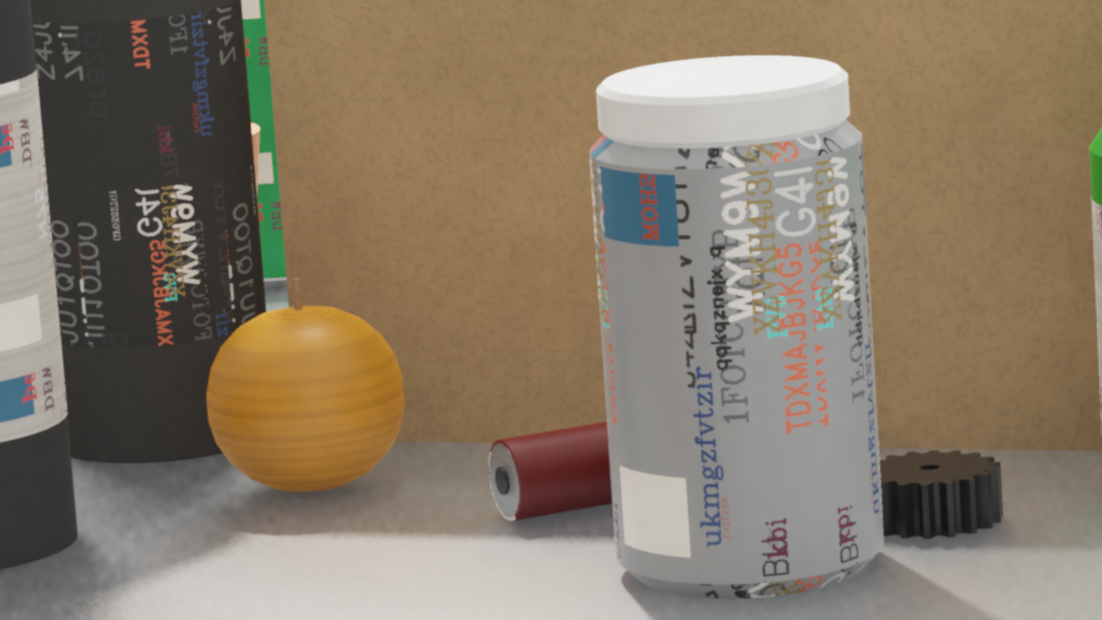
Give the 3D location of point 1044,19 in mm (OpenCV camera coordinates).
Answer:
(156, -92, 1519)

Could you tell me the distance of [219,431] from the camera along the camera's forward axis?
154.8cm

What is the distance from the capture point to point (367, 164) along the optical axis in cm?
160.4

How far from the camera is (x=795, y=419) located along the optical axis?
1386mm

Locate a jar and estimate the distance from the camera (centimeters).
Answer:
[736,326], 137.7 centimeters

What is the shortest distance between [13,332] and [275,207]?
1.327 feet

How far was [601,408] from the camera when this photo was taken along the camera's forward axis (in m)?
1.596

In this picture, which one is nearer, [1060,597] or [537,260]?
[1060,597]

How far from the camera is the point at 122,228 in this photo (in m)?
1.599

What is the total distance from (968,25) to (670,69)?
14.6 centimetres

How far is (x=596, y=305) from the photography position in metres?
1.589

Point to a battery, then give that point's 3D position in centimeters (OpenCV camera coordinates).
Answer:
(551, 472), at (0.0, 5.1, 149.7)

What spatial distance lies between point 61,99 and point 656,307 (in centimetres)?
29.6

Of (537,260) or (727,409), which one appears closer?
(727,409)

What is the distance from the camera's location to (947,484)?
144.8cm

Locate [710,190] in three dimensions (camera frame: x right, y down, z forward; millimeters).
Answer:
(46, -34, 1369)

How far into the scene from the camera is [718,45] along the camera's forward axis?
1.556 m

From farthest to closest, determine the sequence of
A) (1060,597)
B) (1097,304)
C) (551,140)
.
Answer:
1. (551,140)
2. (1097,304)
3. (1060,597)

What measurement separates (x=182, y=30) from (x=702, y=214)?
0.283 m
